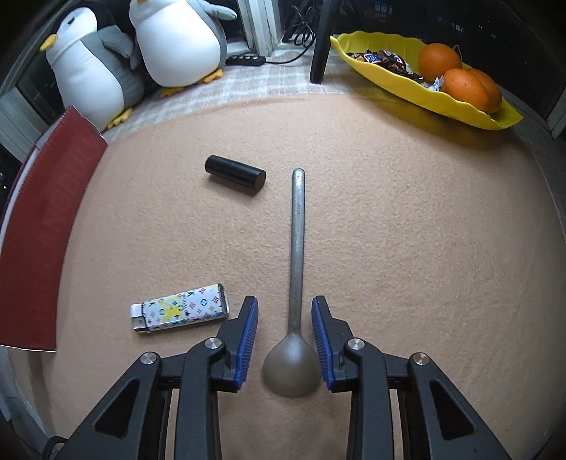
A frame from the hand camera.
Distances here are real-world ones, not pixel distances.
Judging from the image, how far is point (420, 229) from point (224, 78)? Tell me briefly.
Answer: Roughly 314 mm in a straight line.
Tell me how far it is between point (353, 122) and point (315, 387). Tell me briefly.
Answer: My estimate is 225 mm.
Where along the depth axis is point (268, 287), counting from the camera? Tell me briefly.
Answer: Point (268, 287) sits about 140 mm away.
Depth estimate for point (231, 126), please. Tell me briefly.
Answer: Around 194 mm.
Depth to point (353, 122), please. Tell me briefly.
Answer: Close to 181 mm.
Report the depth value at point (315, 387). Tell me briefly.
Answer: Its depth is about 115 mm.
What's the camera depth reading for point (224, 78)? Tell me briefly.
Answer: Somewhere near 239 mm.
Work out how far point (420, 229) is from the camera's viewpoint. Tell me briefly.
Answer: About 141 mm.
